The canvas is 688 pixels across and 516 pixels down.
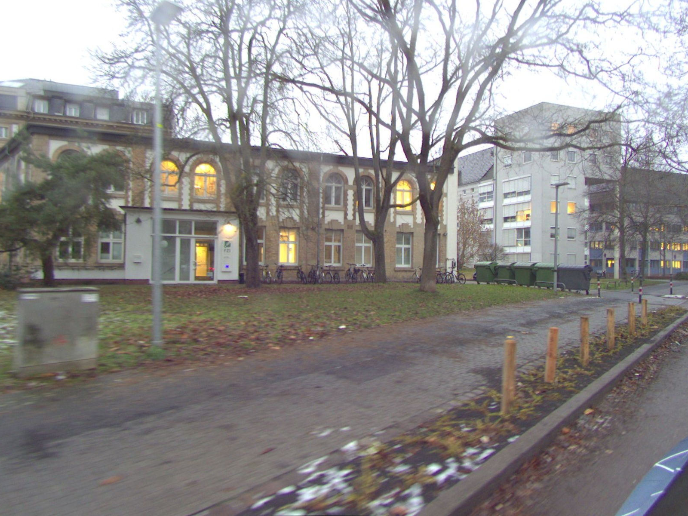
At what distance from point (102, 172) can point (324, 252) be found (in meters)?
13.6

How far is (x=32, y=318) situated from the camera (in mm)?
4664

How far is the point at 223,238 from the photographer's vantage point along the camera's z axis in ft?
73.7

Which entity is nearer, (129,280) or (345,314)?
(345,314)

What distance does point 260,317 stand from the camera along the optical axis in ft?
29.9

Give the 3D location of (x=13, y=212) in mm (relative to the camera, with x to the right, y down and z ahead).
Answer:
(-12042, -1597, 15035)

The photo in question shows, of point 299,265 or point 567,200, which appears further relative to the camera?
point 567,200

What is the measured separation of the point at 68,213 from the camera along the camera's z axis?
49.1 feet

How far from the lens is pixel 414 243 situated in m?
28.8

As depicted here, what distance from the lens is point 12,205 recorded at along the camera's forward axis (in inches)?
599

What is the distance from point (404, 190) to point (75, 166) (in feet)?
63.6

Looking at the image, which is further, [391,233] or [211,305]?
[391,233]

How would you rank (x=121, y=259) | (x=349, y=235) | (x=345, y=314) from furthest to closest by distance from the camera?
(x=349, y=235), (x=121, y=259), (x=345, y=314)

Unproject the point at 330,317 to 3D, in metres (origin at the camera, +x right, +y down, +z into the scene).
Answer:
(-0.31, 1.25, 9.27)

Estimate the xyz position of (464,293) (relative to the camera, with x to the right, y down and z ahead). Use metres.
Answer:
(4.70, 1.31, 16.89)

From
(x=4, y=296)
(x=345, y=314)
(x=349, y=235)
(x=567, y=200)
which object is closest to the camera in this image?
(x=345, y=314)

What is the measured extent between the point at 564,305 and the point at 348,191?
16.6 metres

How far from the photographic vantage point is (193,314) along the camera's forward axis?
30.2 ft

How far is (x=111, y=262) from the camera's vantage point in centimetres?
2228

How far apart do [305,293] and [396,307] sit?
176 inches

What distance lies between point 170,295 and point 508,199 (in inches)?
2010

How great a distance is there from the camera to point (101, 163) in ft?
55.0

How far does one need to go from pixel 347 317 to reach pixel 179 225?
17.4 meters
